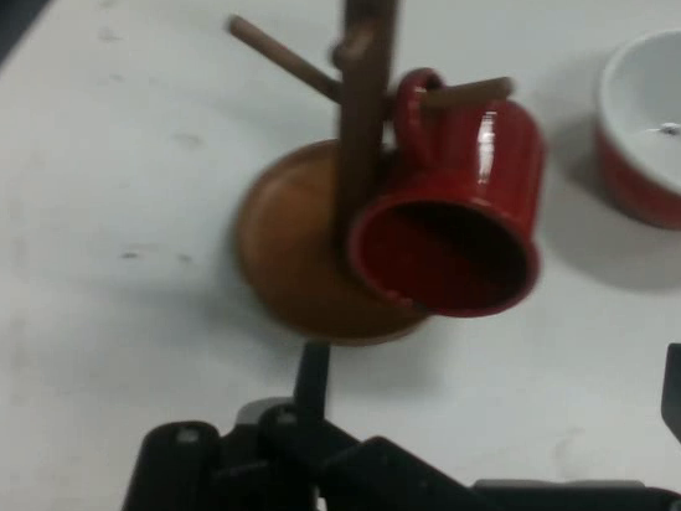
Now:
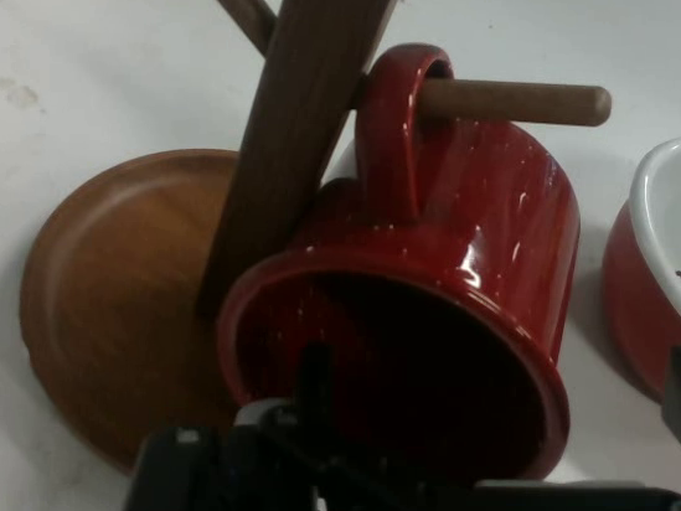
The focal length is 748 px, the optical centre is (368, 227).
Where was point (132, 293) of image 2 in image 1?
[294, 243]
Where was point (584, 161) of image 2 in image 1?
[576, 67]
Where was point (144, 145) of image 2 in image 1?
[272, 151]
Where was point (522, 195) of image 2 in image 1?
[491, 134]
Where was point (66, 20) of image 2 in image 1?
[198, 82]
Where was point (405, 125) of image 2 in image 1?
[416, 121]
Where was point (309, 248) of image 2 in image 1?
[384, 195]
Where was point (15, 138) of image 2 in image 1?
[198, 169]
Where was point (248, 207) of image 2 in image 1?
[347, 179]
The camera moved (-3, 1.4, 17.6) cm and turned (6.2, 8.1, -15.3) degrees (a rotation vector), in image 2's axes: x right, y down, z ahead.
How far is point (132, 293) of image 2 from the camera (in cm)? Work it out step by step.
Same point in image 1: (294, 243)
Lens distortion: small
With the camera's turn undone = (294, 243) rotated by (-6.2, -8.1, 15.3) degrees = (173, 290)
Shift in x = 173 - 132 = 41 px
Pixels from centre = 173 - 368 = -195 px
Depth = (focal length * move right - pixels from centre * move ahead) / shift = (748 * (-3) - (-195) * 17.6) / 41 = (-2244 - (-3432)) / 41 = 1188 / 41 = 29.0 cm
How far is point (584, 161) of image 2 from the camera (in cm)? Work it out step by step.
Same point in image 1: (576, 67)
Lens distortion: small
With the camera's turn undone = (576, 67) rotated by (-6.2, -8.1, 15.3) degrees = (487, 197)
Shift in x = 487 - 584 = -97 px
Pixels from centre = 487 - 368 = 119 px
Depth = (focal length * move right - pixels from centre * move ahead) / shift = (748 * (-3) - 119 * 17.6) / (-97) = (-2244 - 2094.4) / (-97) = -4338.4 / (-97) = 44.7 cm
